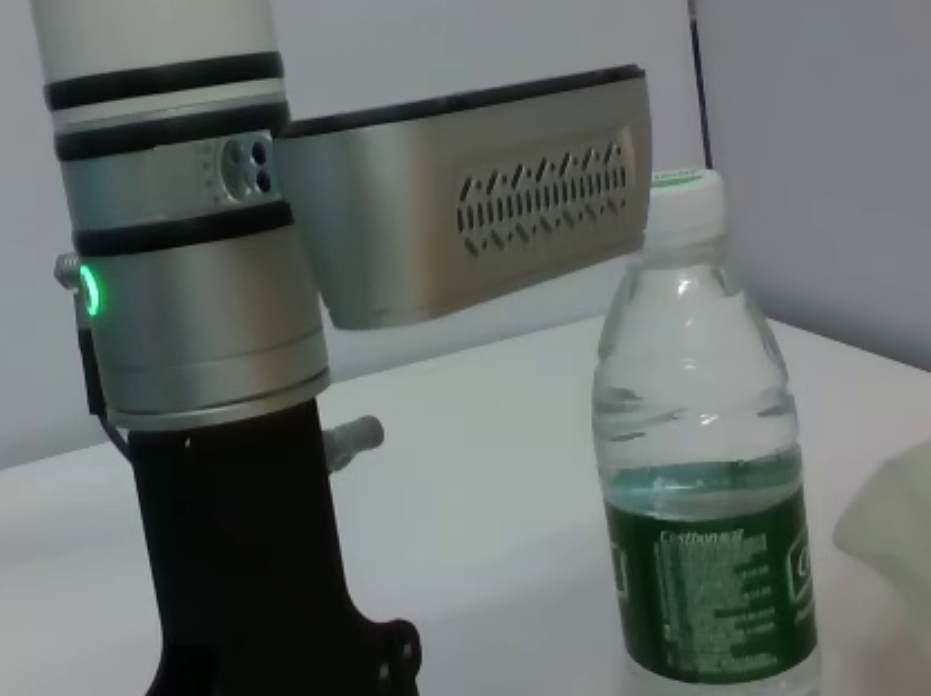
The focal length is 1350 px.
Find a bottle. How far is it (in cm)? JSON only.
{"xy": [708, 478], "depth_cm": 38.9}
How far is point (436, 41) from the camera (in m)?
0.836
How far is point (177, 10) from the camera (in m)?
0.291
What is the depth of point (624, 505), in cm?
40.5
